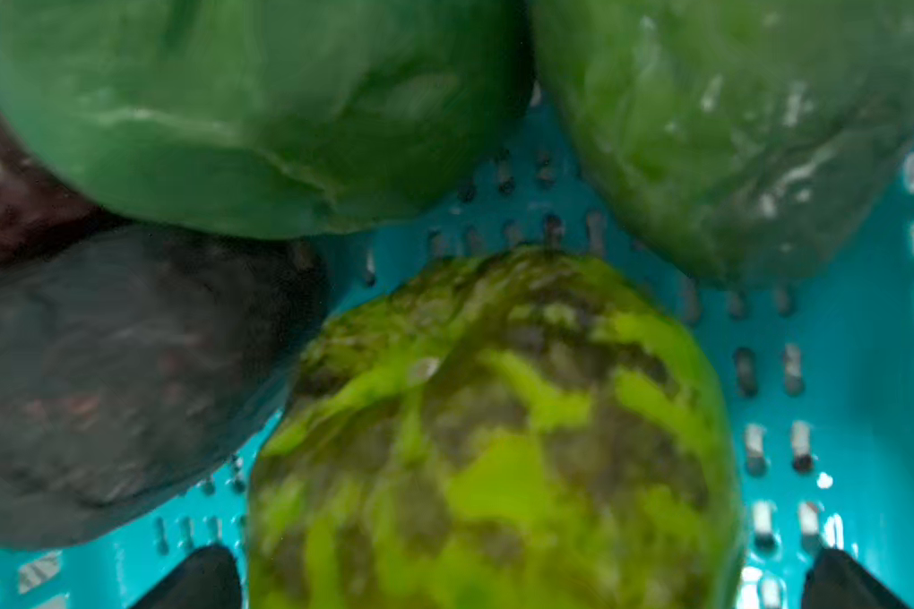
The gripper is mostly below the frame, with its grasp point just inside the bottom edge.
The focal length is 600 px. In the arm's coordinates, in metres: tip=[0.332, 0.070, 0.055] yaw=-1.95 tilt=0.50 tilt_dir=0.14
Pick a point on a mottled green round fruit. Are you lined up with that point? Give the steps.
Mottled green round fruit: at (487, 519)
Spot straight below the gripper: (524, 591)
Offset right in the image: about 0.002 m
Offset up in the image: about 0.022 m
Image right, in the arm's axes = (cos(yaw), sin(yaw)) = (cos(-1.95), sin(-1.95)) = (-0.370, -0.929)
Image up, in the arm's axes = (-sin(yaw), cos(yaw)) = (0.929, -0.370)
Move = offset right * image right + offset up * image up = 0.002 * (-0.370, -0.929) + 0.022 * (0.929, -0.370) = (0.020, -0.010) m
Goal = tip + move = (0.332, 0.070) + (0.020, -0.010) = (0.352, 0.060) m
Distance to move = sqrt(0.020^2 + (-0.010)^2) = 0.022 m
Lined up (within 0.02 m)? 0.022 >= 0.02, so no
